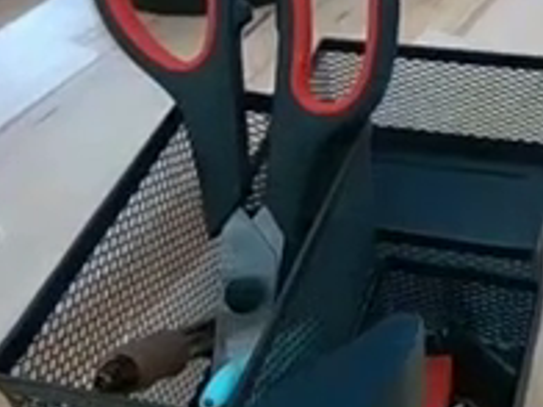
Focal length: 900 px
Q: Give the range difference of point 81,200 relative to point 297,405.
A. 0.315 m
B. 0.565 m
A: A. 0.315 m
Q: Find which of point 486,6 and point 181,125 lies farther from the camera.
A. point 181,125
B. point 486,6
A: B. point 486,6
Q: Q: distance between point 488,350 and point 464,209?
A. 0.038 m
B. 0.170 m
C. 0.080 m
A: C. 0.080 m
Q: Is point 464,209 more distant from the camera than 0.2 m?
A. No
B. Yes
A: B. Yes
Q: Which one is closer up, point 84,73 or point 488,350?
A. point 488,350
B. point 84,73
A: A. point 488,350
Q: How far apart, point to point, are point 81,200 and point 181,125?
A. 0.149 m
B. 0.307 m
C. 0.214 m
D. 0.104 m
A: A. 0.149 m
